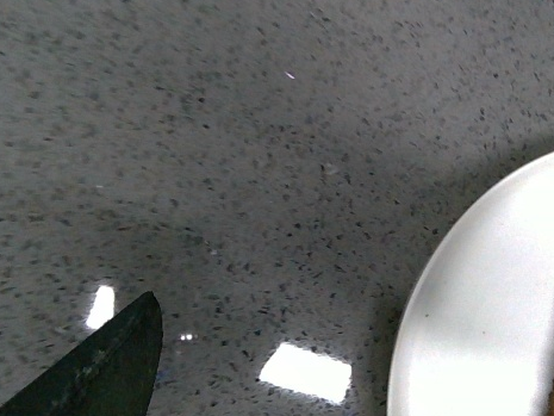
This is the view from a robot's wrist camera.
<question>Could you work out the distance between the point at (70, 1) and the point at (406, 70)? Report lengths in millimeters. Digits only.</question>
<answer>116</answer>
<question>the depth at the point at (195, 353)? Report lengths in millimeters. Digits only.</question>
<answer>157</answer>
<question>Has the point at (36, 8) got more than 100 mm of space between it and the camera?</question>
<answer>Yes</answer>
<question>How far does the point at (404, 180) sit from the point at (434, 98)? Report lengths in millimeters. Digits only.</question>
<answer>34</answer>
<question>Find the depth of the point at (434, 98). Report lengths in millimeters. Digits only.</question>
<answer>174</answer>
